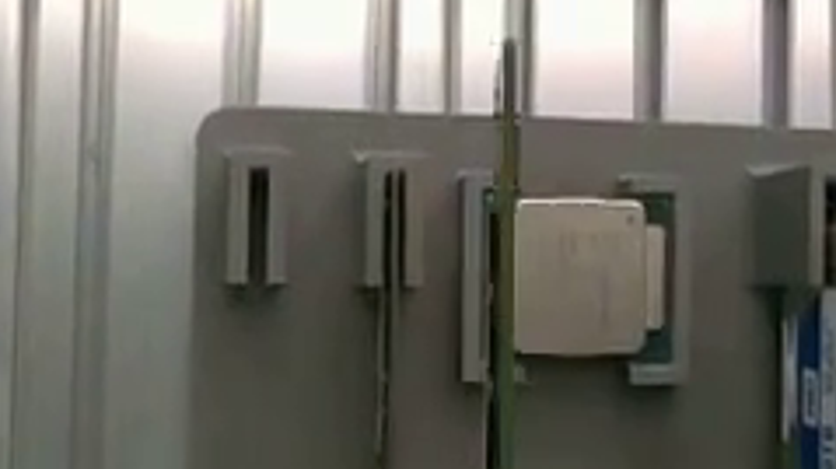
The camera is 391 mm above the tabletop.
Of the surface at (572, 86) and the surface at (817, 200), the surface at (572, 86) is lower.
